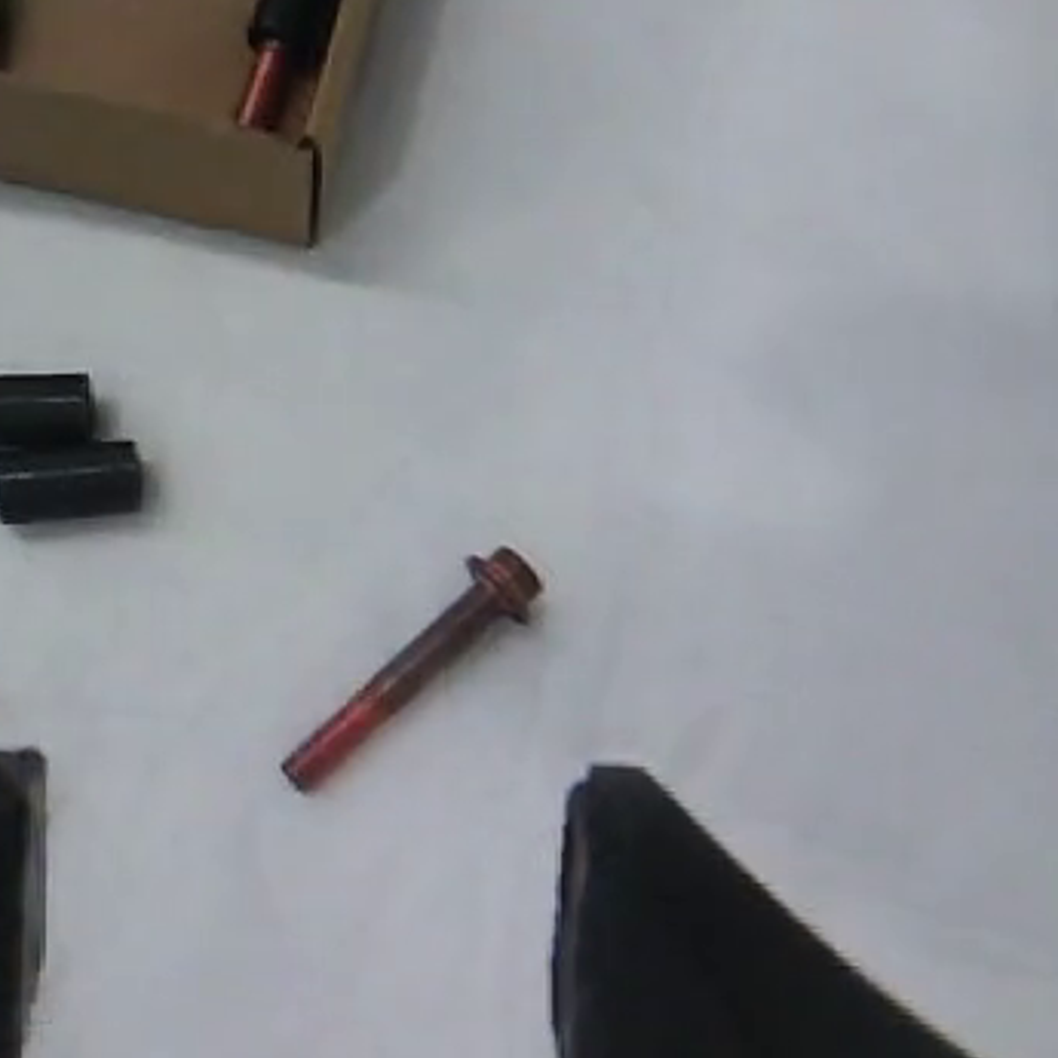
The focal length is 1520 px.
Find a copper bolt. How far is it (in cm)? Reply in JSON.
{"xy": [504, 590], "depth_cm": 35.4}
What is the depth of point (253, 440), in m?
0.38
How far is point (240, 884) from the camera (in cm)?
34.1
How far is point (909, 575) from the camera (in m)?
0.36
